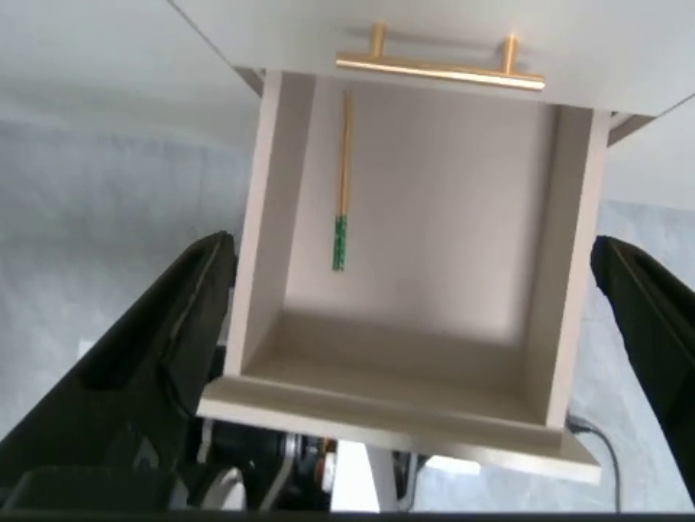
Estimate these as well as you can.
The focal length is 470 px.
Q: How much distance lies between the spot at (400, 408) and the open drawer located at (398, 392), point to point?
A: ~4.9 centimeters
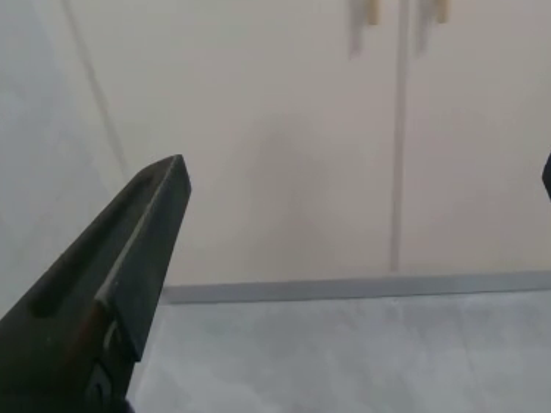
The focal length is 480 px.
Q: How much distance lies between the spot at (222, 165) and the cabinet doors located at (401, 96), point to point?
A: ~27.0 centimeters
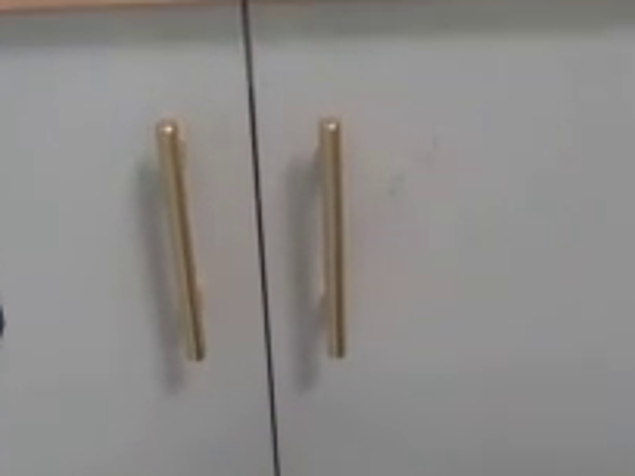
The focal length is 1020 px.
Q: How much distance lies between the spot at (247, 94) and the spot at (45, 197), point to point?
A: ~12.1 centimeters
